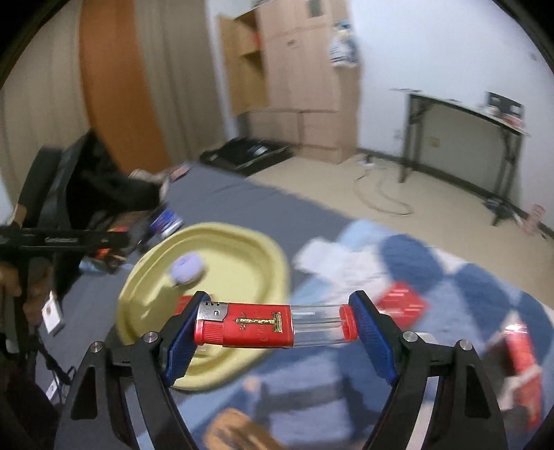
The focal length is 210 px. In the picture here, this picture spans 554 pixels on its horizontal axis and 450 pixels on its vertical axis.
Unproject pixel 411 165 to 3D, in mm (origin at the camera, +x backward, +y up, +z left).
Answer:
(-1542, 619, -1149)

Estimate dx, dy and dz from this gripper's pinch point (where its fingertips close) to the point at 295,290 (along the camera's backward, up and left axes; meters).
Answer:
(-0.164, -0.040, -0.021)

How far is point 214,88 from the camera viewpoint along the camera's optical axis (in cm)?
161.8

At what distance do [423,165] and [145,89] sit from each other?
2377 millimetres

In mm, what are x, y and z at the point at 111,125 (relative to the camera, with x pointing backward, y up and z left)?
(-1075, 832, 1264)

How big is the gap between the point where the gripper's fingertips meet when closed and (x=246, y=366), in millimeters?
155

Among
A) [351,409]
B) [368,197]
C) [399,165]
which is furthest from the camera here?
[399,165]

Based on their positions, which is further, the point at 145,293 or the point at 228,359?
the point at 145,293

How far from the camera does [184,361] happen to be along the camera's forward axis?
2.82 inches

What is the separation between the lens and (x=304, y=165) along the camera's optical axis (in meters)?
1.761

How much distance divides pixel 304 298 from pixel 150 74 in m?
1.972

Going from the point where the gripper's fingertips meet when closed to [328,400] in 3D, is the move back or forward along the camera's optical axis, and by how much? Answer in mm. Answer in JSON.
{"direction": "forward", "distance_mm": 45}

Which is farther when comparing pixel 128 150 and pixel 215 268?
pixel 128 150

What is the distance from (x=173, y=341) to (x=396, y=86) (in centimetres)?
199.2

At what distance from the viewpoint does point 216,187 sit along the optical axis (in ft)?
1.904

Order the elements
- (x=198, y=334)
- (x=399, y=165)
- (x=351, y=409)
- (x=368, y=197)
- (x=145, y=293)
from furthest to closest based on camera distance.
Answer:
(x=399, y=165) → (x=368, y=197) → (x=145, y=293) → (x=351, y=409) → (x=198, y=334)

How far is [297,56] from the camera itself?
4.201 feet

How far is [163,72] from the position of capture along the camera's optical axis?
1200 mm

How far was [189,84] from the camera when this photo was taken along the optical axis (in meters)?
1.418

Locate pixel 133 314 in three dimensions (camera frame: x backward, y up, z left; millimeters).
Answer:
(-278, -129, 242)

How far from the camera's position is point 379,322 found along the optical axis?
0.264ft

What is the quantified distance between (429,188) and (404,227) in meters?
0.578

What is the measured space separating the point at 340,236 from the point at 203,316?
30.4 centimetres

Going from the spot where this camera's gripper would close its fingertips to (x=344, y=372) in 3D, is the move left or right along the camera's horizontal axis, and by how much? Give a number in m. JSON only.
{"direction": "right", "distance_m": 0.071}

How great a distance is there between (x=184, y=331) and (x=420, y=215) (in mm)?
1357

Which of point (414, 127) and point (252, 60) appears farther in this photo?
point (252, 60)

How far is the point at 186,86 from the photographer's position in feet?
4.637
